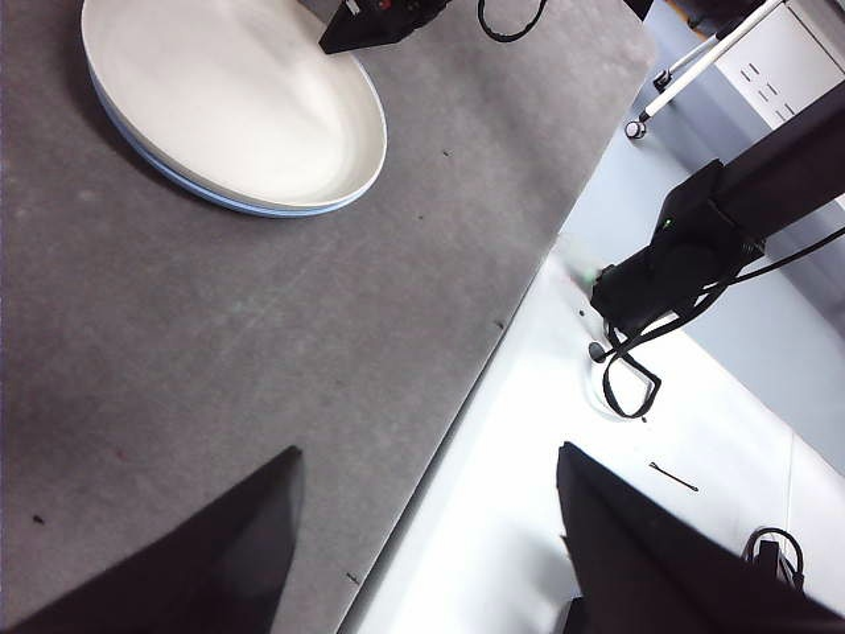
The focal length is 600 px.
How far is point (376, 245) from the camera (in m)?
0.441
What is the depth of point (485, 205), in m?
0.521
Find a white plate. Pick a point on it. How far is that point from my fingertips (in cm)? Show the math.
Where the fingertips would meet: at (437, 461), depth ≈ 12.3 cm
White plate: at (225, 91), depth ≈ 41.7 cm
Forward = object depth - fingertip depth = 41.7 - 12.3 = 29.4 cm
Right of the fingertips ≈ -14.4 cm
Down from the fingertips ≈ -18.6 cm
Straight-line distance = √(forward² + right² + down²) = √(29.4² + (-14.4)² + (-18.6)²) = 37.7 cm
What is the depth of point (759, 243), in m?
0.416
